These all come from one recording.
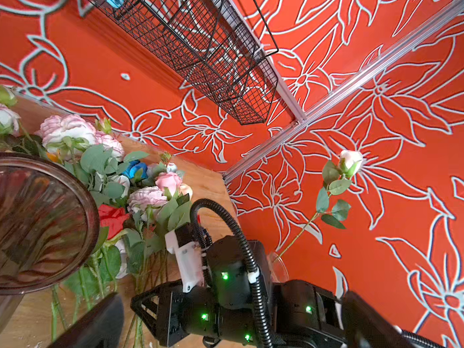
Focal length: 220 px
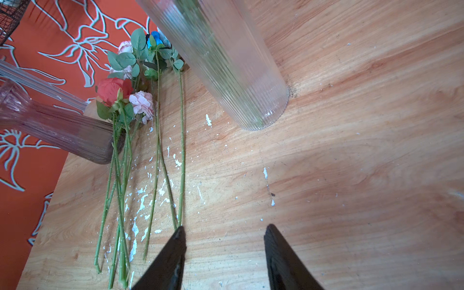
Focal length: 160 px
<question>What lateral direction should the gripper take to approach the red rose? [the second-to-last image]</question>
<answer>left</answer>
